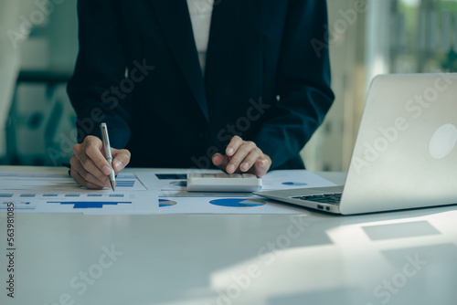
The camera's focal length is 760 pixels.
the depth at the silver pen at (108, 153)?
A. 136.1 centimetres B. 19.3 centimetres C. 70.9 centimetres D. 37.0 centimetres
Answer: A
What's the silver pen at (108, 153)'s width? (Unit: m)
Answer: 0.010 metres
